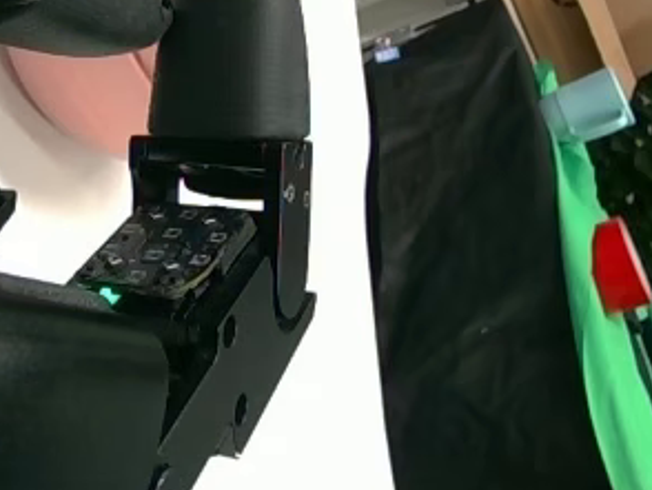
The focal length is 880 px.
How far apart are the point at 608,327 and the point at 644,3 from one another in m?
1.405

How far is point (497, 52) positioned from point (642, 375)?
0.405 metres

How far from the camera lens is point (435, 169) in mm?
1046

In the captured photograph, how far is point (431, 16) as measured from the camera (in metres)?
2.013

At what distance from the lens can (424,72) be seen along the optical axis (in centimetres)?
111.8

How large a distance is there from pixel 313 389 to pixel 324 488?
0.165 ft

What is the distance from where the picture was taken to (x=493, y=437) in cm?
88.7

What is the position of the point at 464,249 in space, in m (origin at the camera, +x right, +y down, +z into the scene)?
(0.146, 0.002, 0.984)

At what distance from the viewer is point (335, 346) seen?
0.519 m

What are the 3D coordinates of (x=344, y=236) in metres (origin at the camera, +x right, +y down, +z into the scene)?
(0.011, -0.007, 0.592)

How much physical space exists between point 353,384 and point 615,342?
19.89 inches

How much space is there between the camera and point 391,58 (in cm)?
113.9

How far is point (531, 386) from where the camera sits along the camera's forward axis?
2.931ft

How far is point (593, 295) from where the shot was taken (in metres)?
0.938

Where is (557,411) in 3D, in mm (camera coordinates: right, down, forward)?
(211, 152, 878)

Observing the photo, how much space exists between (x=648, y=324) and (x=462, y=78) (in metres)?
0.427

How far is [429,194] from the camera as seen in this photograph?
3.386ft

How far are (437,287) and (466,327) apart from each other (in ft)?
0.182
